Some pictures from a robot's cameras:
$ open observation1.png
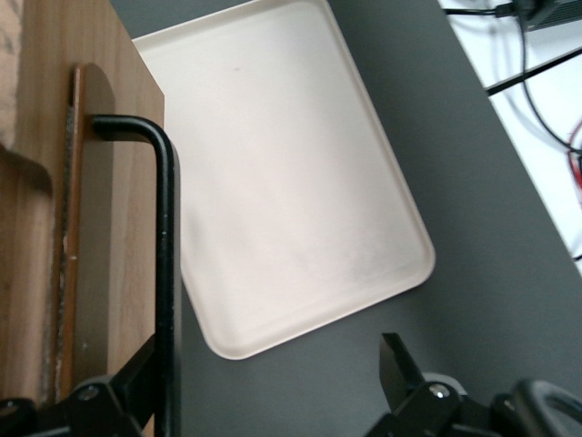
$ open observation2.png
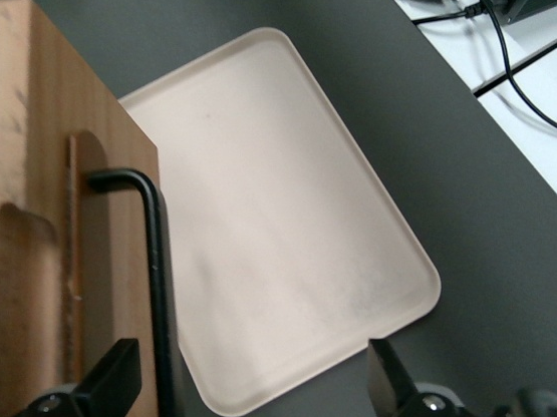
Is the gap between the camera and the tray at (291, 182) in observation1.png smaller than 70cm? Yep
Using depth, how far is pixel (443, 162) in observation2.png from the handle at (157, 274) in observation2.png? About 36.7cm
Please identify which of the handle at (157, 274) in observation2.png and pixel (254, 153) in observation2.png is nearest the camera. The handle at (157, 274) in observation2.png
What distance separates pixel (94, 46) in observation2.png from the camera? About 50.7cm
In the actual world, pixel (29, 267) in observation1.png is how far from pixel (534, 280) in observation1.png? About 48.0cm
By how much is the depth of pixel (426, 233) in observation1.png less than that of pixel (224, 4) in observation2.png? 9.8cm
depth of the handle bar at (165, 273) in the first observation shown About 12.8cm
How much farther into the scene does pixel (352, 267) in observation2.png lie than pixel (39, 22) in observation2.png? About 25.2cm
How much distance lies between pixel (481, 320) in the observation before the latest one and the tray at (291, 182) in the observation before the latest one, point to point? About 27.3cm
